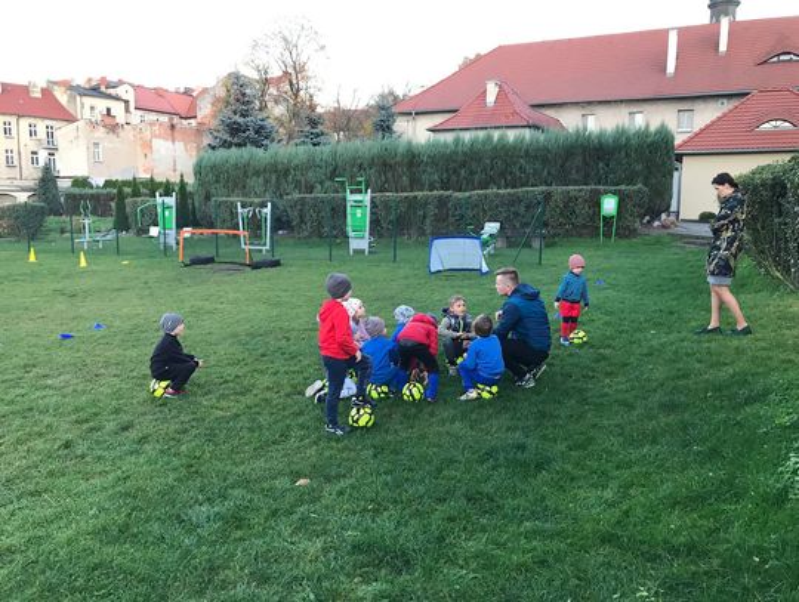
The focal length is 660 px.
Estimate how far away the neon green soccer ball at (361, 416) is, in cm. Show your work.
Opposite edges: (347, 418), (375, 418)
True size ≈ 21.1 cm
Size in the image = 375 - 347 = 28 px
Distance from the camera = focal length · true size / size in the image = 660 · 21.1 / 28 = 497.4 cm
